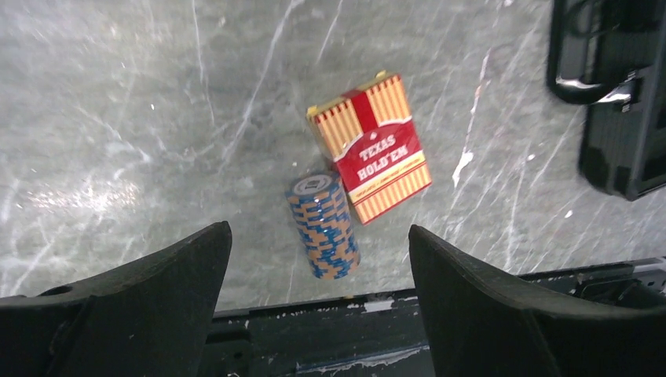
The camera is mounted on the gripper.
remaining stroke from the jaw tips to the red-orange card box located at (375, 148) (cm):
9
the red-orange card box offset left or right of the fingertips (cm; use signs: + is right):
+4
